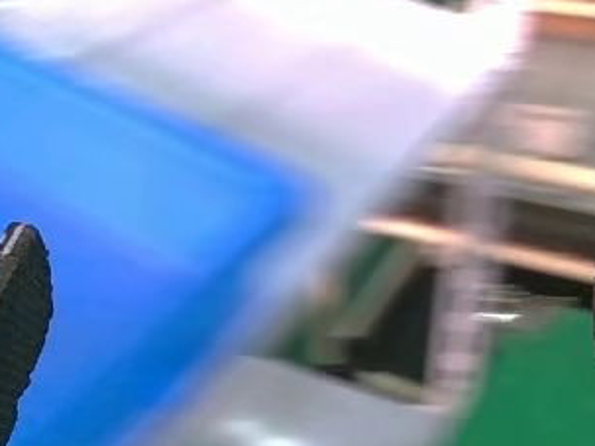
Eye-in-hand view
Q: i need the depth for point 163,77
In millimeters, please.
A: Point 163,77 sits about 549 millimeters away.
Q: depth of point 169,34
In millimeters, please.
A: 596 millimeters from the camera.
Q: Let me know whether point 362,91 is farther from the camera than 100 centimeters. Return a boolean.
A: False
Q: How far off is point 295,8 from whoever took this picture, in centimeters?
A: 62.9 centimeters from the camera.
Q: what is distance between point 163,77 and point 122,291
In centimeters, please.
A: Just about 21.4 centimeters.
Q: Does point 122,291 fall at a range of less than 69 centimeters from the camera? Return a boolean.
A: True
